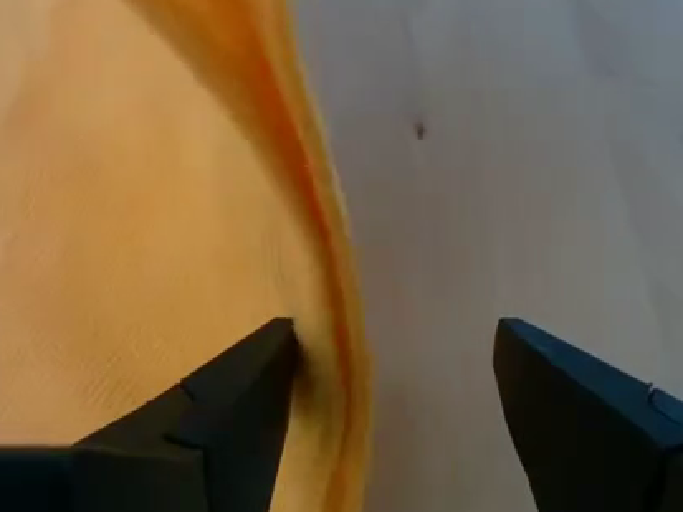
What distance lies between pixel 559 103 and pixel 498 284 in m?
0.06

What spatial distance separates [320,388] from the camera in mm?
130

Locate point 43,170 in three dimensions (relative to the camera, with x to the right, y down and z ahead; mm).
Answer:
(-89, -25, 159)

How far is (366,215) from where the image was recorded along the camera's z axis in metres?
0.15

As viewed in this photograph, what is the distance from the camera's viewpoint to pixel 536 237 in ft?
0.46

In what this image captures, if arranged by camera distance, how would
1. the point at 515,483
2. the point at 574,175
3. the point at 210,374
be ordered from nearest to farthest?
1. the point at 210,374
2. the point at 515,483
3. the point at 574,175

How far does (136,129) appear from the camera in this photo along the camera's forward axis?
159mm

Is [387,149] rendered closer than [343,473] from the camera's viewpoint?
No

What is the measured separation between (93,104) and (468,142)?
0.11m

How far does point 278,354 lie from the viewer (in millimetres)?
88

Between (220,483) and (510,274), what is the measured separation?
97mm

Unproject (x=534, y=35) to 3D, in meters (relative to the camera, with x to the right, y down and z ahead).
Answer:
(0.057, -0.065, 0.157)

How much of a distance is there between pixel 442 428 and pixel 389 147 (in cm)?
7.7

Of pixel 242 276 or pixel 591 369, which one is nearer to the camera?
pixel 591 369

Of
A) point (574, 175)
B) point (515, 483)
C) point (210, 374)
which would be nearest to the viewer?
point (210, 374)

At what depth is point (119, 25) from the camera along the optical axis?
0.17 m

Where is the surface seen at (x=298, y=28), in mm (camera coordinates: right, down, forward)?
(-14, -72, 169)

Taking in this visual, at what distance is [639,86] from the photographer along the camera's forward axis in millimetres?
148

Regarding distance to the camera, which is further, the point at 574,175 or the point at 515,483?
the point at 574,175

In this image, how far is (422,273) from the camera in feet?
0.46

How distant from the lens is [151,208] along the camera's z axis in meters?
0.15

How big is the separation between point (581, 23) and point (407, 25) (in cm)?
5.1

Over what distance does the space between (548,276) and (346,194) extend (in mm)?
57
